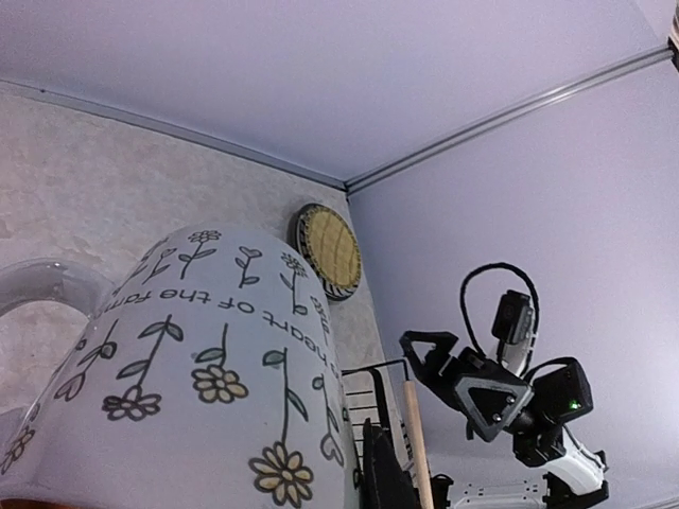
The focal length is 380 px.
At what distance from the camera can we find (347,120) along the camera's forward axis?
2.360 feet

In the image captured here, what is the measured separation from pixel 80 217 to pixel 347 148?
1.961 feet

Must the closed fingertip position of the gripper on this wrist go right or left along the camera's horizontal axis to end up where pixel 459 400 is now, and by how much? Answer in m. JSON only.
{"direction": "right", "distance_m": 0.104}

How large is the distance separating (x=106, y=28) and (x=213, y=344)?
18.95 inches

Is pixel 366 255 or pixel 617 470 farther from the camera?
pixel 366 255

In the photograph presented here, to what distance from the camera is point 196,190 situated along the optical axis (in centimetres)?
56.6

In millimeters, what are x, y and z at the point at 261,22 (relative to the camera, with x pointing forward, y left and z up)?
(424, 105, 308)

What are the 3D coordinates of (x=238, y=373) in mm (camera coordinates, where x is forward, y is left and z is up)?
(66, 19, -22)

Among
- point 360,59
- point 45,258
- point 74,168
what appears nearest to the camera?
point 45,258

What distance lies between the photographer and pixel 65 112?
1.283 feet

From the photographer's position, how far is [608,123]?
66.9 cm

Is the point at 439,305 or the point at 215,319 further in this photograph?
the point at 439,305

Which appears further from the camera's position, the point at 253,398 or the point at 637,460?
the point at 637,460

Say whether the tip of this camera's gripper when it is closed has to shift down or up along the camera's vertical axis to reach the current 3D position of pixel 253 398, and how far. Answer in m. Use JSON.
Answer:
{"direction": "up", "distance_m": 0.025}

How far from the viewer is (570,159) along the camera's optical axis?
0.73 m

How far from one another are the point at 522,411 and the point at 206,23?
611mm

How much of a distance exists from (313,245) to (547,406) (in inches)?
19.76

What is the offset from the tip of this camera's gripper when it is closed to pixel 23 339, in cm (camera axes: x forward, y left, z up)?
(19.5, 33.5, -3.8)

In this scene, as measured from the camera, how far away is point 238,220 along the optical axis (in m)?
0.62

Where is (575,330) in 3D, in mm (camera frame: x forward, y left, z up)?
(703, -517, -165)

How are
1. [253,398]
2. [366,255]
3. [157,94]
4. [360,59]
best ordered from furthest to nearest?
[366,255] > [360,59] > [157,94] > [253,398]

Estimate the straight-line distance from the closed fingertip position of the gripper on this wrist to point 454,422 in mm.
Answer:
875

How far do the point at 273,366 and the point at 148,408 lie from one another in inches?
1.03

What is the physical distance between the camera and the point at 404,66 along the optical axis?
58.5 cm

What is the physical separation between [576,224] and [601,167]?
146 mm

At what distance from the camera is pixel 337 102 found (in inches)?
25.63

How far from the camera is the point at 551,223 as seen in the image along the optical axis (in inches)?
29.52
